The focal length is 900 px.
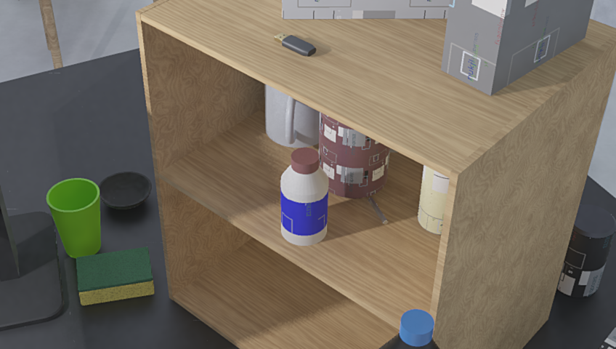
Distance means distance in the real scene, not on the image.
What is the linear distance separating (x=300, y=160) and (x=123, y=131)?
663 mm

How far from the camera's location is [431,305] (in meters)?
0.86

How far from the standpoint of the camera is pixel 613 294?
1259 millimetres

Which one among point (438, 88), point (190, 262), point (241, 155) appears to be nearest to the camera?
point (438, 88)

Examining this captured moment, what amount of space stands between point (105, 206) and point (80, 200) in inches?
3.52

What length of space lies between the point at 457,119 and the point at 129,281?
583 mm

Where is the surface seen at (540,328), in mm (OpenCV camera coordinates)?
(312, 206, 1210)

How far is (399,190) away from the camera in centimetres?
107.7

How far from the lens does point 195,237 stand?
3.987ft

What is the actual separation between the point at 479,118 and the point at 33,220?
0.78m

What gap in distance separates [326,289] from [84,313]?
1.080ft

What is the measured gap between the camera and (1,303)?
3.989 ft

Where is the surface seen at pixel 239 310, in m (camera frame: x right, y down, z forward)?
(-0.092, 0.183, 1.216)

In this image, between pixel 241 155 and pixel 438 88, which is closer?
pixel 438 88

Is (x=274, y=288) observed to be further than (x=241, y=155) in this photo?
Yes

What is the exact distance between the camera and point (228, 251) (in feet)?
4.24

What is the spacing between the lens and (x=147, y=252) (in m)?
1.26

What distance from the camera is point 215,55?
905 millimetres

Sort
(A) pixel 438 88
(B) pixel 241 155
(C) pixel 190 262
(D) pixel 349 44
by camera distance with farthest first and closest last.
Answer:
(C) pixel 190 262, (B) pixel 241 155, (D) pixel 349 44, (A) pixel 438 88

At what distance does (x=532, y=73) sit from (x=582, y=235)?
1.234 ft

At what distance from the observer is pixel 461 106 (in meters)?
0.83

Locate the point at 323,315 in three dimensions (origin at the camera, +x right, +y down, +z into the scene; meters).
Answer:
(0.021, 0.189, 1.211)

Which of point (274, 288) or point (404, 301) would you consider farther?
point (274, 288)
